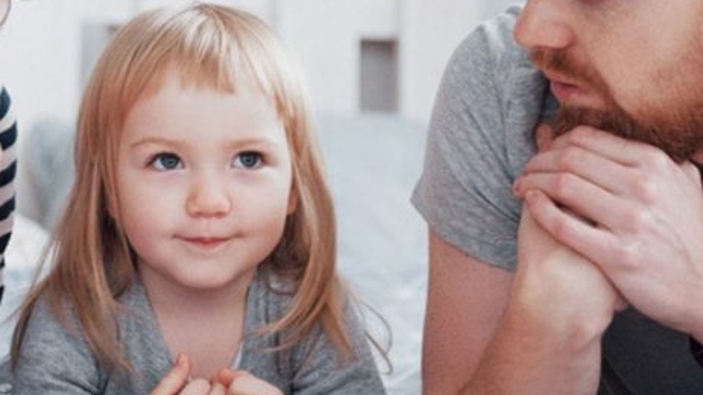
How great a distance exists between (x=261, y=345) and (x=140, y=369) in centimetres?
10

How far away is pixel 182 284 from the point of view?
54.9 inches

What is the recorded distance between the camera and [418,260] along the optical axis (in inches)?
86.8

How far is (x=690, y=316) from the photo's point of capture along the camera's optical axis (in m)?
1.22

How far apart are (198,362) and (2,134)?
249mm

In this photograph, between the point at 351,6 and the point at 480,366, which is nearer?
the point at 480,366

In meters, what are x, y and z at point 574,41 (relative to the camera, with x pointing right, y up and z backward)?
(0.16, 0.11, -1.25)

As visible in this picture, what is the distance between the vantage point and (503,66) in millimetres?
1400

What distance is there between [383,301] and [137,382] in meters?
0.63

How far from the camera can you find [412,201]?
1491 mm

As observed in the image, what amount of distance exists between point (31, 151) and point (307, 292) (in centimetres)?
122

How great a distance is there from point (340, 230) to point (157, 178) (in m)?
0.85

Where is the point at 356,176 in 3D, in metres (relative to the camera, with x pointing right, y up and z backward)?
(0.01, 0.03, -2.32)

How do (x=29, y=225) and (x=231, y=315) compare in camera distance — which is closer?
(x=231, y=315)

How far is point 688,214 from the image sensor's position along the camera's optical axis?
1240 millimetres

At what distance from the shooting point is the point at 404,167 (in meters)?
2.38

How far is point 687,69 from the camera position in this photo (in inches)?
49.2

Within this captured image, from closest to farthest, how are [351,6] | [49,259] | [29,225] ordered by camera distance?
[49,259], [29,225], [351,6]

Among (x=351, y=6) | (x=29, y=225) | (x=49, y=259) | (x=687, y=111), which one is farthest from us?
(x=351, y=6)

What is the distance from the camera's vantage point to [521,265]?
4.16 ft

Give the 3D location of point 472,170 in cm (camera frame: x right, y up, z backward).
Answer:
(10, 2, -138)

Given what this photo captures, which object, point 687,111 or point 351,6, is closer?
point 687,111

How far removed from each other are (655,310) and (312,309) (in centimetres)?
29
